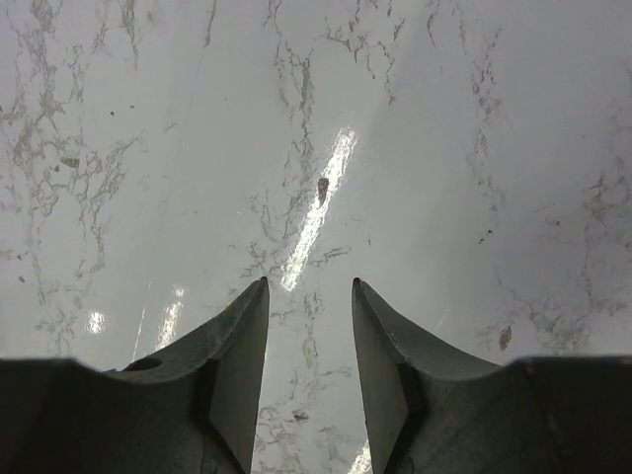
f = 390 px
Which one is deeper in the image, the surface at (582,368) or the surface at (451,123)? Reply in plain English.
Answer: Of the surface at (451,123) and the surface at (582,368), the more distant from the viewpoint is the surface at (451,123).
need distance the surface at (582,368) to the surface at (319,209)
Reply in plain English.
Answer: As the crow flies, the surface at (582,368) to the surface at (319,209) is 203 millimetres.
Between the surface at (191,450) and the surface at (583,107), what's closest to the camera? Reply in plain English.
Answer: In this photo, of the surface at (191,450) and the surface at (583,107), the one closer to the camera is the surface at (191,450).
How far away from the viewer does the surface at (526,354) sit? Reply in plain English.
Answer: The z-distance from the camera to the surface at (526,354) is 198 millimetres.
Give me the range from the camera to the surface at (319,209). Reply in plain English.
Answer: Relative to the camera, the surface at (319,209) sits at a depth of 234 millimetres.
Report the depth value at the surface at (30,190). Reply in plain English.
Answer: In camera coordinates, the surface at (30,190) has a depth of 364 millimetres.
